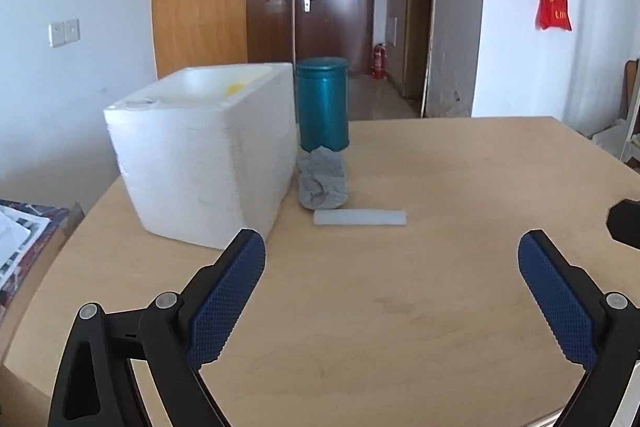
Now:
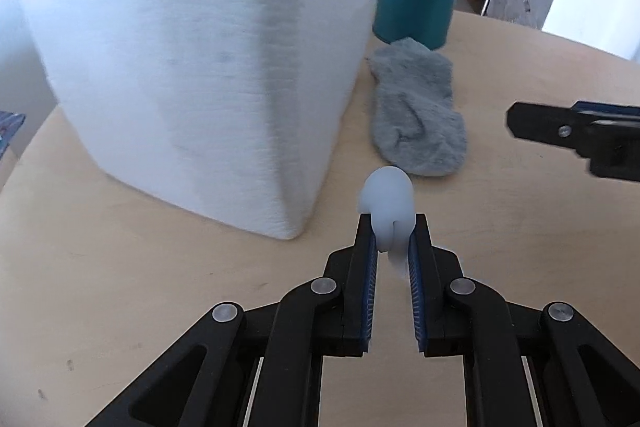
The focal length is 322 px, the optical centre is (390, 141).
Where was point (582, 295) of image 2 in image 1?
[429, 260]
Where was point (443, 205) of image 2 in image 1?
[337, 227]
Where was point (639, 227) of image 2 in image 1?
[487, 221]
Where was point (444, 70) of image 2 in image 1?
[339, 162]
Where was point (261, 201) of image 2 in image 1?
[241, 219]
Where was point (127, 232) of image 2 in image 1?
[168, 257]
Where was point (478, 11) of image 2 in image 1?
[416, 112]
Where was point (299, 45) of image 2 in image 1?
[248, 151]
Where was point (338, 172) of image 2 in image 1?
[281, 219]
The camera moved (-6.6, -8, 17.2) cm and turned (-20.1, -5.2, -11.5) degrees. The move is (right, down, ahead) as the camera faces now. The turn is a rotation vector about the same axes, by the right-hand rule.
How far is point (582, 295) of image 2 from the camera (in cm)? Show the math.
Match in image 1: (429, 260)
Lens distortion: too large to triangulate
Depth ≈ 15.9 cm
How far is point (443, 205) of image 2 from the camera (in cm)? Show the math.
Match in image 1: (337, 227)
Lens distortion: small
Corrected for the turn = (337, 227) rotated by (20.1, 5.2, 11.5) degrees = (363, 103)
Parallax in y = 103 - 205 = -102 px
Pixels from centre = 103 - 141 = -38 px
Depth = (focal length · move down - pixels from centre · move ahead) / parallax = (322 · (-8) - (-38) · 17.2) / (-102) = (-2576 - (-653.6)) / (-102) = -1922.4 / (-102) = 18.8 cm
